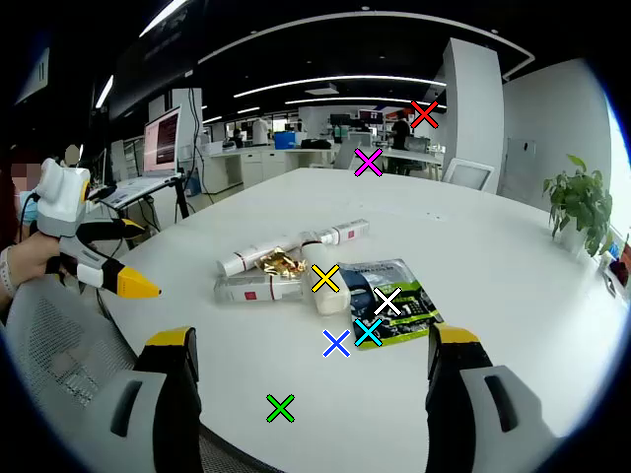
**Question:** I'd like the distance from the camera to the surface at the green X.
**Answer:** approx. 14.2 centimeters

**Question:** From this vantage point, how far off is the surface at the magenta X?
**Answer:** approx. 221.2 centimeters

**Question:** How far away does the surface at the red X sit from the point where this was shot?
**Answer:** approx. 468.7 centimeters

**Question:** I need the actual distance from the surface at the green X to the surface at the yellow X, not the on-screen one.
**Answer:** approx. 16.2 centimeters

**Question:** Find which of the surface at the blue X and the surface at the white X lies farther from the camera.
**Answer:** the surface at the white X

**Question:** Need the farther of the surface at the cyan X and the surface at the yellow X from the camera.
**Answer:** the surface at the yellow X

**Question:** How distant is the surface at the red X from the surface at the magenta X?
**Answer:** approx. 452.0 centimeters

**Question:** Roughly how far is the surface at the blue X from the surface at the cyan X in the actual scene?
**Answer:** approx. 3.9 centimeters

